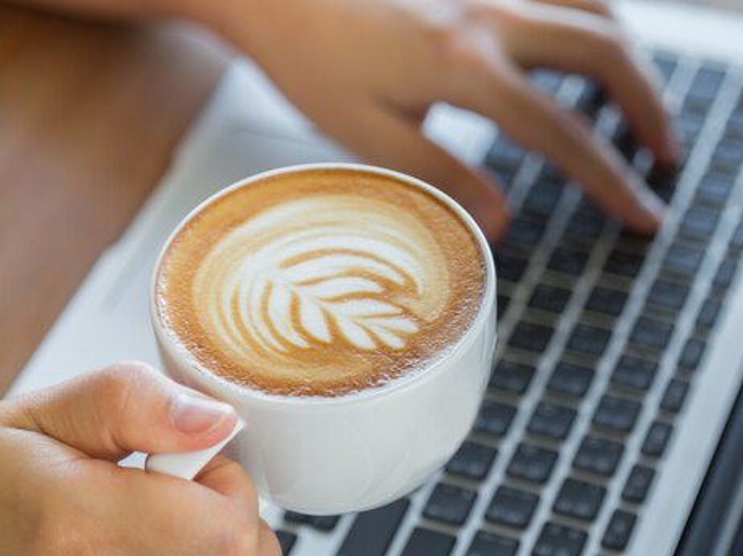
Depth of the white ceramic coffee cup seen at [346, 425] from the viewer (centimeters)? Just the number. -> 53.9
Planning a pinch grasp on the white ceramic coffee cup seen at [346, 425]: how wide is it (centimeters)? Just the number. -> 8.6
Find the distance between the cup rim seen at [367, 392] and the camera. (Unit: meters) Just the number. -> 0.540
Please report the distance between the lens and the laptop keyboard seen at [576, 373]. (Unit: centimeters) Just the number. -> 73.8
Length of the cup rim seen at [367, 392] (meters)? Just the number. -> 0.084
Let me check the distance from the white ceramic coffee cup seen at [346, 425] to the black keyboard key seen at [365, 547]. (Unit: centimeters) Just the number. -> 14.3
